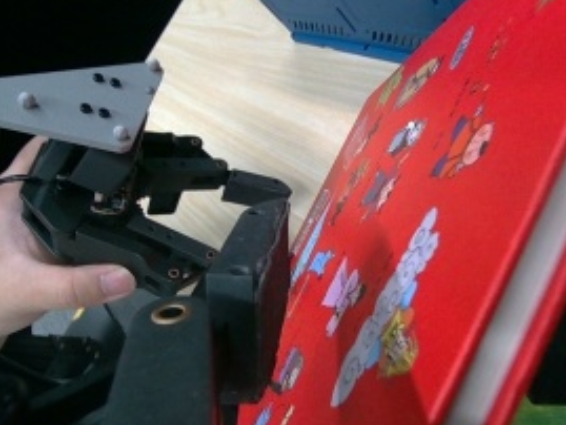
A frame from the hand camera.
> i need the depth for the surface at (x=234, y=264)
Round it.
approximately 8 cm
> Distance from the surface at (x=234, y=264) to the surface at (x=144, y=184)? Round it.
approximately 21 cm
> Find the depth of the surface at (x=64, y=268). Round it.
approximately 24 cm
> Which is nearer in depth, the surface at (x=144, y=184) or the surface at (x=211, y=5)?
the surface at (x=144, y=184)
